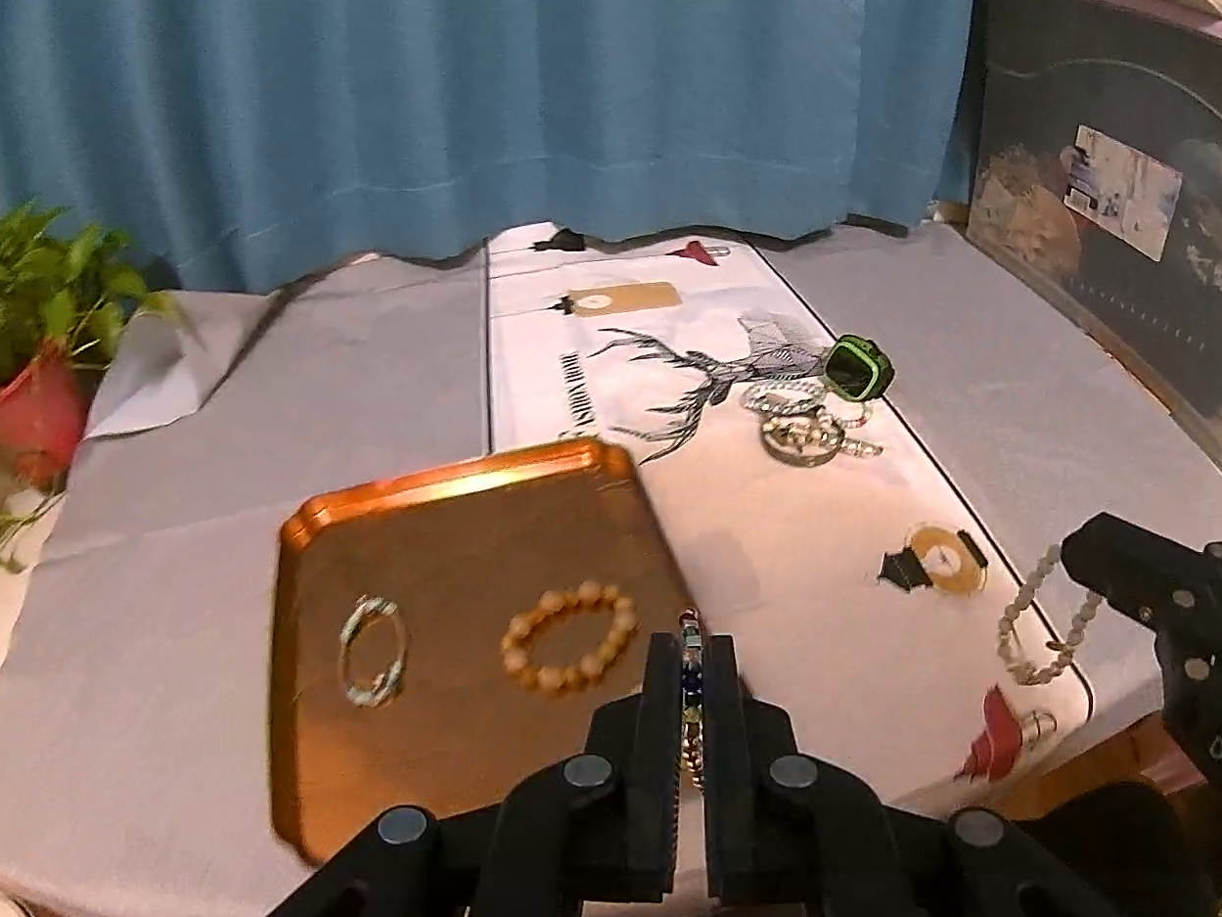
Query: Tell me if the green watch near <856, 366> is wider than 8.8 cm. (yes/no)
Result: No
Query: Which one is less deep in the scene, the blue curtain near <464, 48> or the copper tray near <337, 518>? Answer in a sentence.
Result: The blue curtain near <464, 48> and the copper tray near <337, 518> differ in depth, and the closer of them is the copper tray.
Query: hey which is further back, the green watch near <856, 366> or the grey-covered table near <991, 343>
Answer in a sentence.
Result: Given the green watch near <856, 366> and the grey-covered table near <991, 343>, the farther one from the lens is the grey-covered table.
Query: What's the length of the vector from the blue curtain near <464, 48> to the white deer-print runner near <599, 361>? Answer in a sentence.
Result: Going straight from the blue curtain near <464, 48> to the white deer-print runner near <599, 361> covers 39.5 cm.
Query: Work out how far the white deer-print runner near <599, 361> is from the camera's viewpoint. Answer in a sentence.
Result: The white deer-print runner near <599, 361> appears at a camera distance of 51.6 cm.
